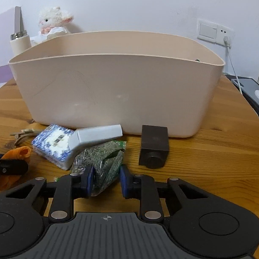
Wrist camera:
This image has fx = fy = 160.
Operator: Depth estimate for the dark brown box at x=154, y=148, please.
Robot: Roughly 164 millimetres from the viewpoint.
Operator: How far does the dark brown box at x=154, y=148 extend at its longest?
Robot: I'd put the dark brown box at x=154, y=148 at 51 millimetres.
